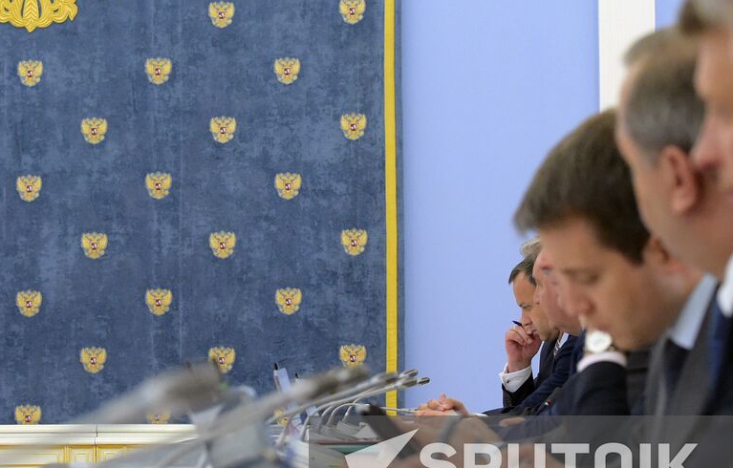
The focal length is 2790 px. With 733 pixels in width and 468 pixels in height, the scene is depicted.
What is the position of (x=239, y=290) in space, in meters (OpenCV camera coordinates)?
(-0.74, 0.33, 16.15)

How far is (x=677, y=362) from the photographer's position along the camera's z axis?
466 centimetres

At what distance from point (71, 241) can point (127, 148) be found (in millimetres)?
635

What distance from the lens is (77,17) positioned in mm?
16349

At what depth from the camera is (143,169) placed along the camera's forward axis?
641 inches

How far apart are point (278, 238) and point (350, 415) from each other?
24.8 ft

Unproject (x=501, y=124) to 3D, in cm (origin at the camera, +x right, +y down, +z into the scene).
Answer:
(79, -64, 1639)

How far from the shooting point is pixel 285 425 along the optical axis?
7.16m

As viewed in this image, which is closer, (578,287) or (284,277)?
(578,287)

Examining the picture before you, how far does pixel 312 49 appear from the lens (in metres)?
16.2

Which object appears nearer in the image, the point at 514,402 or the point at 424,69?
the point at 514,402

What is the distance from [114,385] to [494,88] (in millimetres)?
2821

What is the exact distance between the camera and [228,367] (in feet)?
53.0

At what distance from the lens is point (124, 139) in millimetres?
16295

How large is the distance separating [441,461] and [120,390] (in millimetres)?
11468

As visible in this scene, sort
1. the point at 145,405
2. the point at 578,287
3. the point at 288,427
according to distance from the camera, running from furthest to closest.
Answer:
the point at 288,427, the point at 578,287, the point at 145,405

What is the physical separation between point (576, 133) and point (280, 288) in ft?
36.8

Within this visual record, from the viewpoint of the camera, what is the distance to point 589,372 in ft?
18.6

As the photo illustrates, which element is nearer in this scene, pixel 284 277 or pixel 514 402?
pixel 514 402

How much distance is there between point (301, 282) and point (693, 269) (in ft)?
37.8

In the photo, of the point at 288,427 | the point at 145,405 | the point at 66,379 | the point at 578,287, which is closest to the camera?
the point at 145,405

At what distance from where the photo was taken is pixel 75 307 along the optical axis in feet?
53.1

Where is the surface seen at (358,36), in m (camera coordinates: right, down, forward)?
(-0.04, -1.15, 16.23)
